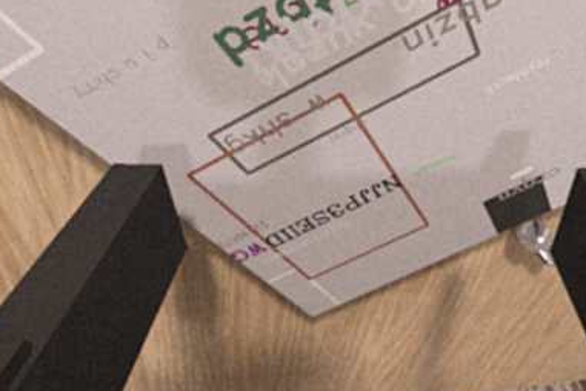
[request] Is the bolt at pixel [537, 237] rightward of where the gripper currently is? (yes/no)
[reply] yes
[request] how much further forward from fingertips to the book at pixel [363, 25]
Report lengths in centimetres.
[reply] 2.3 cm
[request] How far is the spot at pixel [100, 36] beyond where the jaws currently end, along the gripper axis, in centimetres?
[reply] 1.2 cm
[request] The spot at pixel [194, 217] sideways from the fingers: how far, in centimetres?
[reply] left: 4.8 cm
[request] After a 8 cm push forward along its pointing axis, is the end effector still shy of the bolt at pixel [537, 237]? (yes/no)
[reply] no
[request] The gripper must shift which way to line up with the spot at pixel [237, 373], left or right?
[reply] left
